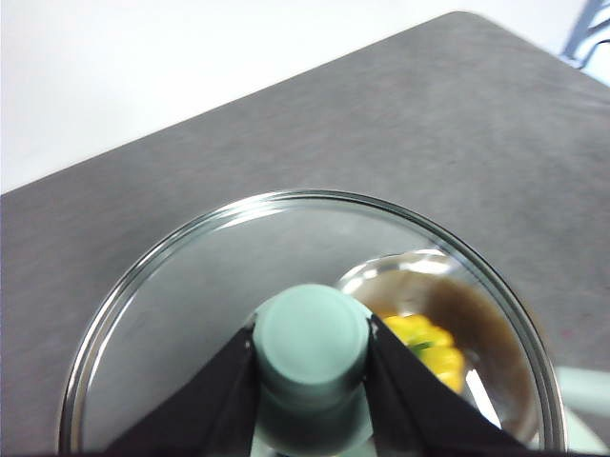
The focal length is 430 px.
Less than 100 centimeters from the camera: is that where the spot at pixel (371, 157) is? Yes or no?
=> Yes.
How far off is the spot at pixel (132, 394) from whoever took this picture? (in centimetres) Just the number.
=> 14.9
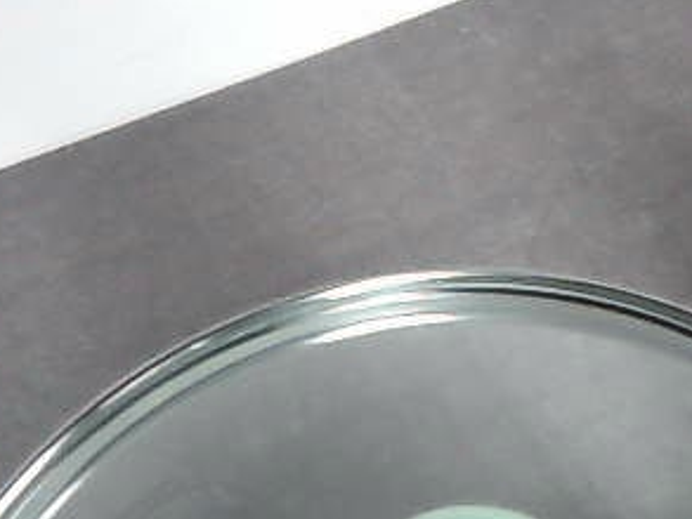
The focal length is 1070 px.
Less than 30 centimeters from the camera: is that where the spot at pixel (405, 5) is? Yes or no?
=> No.
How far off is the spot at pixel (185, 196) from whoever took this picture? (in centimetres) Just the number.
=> 56.8
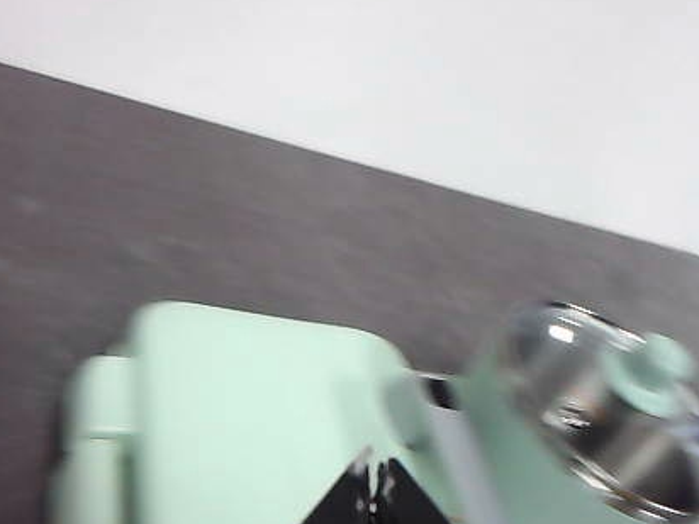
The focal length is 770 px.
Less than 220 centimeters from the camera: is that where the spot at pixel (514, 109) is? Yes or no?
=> Yes.
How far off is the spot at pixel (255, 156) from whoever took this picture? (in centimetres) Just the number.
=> 76.8
